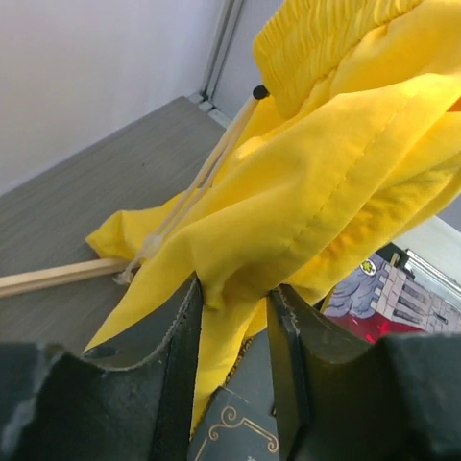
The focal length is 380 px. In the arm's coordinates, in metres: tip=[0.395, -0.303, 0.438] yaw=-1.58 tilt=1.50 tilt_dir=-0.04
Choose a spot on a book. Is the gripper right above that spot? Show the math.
Book: pixel (232, 432)
Spot straight below the gripper: (237, 278)
Offset right in the image ~ 0.016 m
Offset up in the image ~ -0.046 m
Image right, in the arm's axes = (cos(yaw), sin(yaw)) = (cos(-1.58), sin(-1.58)) = (-0.009, -1.000)
Image up, in the arm's axes = (-sin(yaw), cos(yaw)) = (1.000, -0.009)
Move = offset right * image right + offset up * image up = 0.016 * (-0.009, -1.000) + (-0.046) * (1.000, -0.009) = (-0.046, -0.016) m
New position = tip + move = (0.395, -0.303) + (-0.046, -0.016) = (0.349, -0.319) m
Distance to move = sqrt((-0.046)**2 + (-0.016)**2) = 0.049 m
Lined up (within 0.02 m)? 0.049 >= 0.02, so no
